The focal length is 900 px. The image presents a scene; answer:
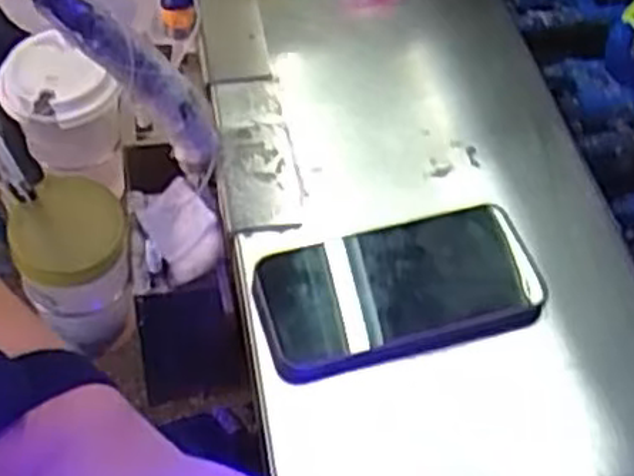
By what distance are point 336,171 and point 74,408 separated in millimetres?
346

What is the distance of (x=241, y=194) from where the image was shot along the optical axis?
0.59 meters

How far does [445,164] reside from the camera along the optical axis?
61.4 cm

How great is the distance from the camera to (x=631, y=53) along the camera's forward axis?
696mm

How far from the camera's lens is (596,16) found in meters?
0.80

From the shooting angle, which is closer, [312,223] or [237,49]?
[312,223]

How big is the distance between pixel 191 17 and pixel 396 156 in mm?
193

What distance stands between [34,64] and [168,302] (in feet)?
0.73

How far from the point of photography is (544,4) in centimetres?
79.9

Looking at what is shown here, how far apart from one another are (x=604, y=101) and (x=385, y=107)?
18.5 centimetres

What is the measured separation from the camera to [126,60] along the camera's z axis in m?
0.52

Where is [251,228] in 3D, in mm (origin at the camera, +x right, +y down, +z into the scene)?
(-41, -6, 569)

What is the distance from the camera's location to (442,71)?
682 mm

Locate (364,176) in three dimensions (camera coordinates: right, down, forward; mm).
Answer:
(32, -43, 621)

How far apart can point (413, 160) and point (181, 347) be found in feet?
0.69

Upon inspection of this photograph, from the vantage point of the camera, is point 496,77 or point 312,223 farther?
point 496,77

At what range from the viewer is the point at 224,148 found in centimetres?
60.3

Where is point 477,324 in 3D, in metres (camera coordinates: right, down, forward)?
(0.093, 0.049, 0.526)

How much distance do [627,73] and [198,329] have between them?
0.39m

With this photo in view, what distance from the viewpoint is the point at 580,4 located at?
804 millimetres
